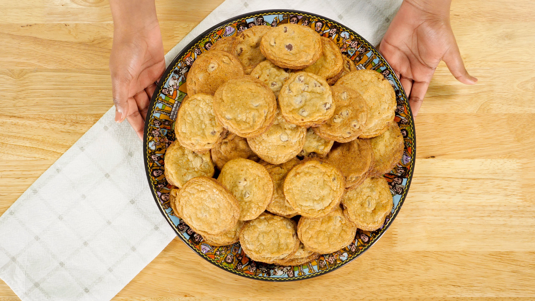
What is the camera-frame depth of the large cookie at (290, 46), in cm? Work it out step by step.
Edges: (259, 46), (322, 46)
Actual span across the view ≈ 8.8 cm
Span in the image = 322 − 259 = 63 px
Focal length ≈ 720 px
Distance = focal length × actual span / span in the image = 720 × 8.8 / 63 = 100.6 cm
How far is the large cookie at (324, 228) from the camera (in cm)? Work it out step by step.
Edges: (300, 241), (354, 223)
Actual span across the view ≈ 8.2 cm
Span in the image = √((354 − 300)² + (241 − 223)²) = 57 px
Distance = focal length × actual span / span in the image = 720 × 8.2 / 57 = 103.6 cm
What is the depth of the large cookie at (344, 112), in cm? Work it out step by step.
Edges: (354, 90), (332, 140)
Actual span across the view ≈ 7.6 cm
Span in the image = √((354 − 332)² + (140 − 90)²) = 55 px
Distance = focal length × actual span / span in the image = 720 × 7.6 / 55 = 99.5 cm
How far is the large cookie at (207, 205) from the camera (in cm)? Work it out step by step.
Edges: (175, 205), (239, 205)
Actual span across the view ≈ 8.8 cm
Span in the image = 239 − 175 = 64 px
Distance = focal length × actual span / span in the image = 720 × 8.8 / 64 = 99.0 cm
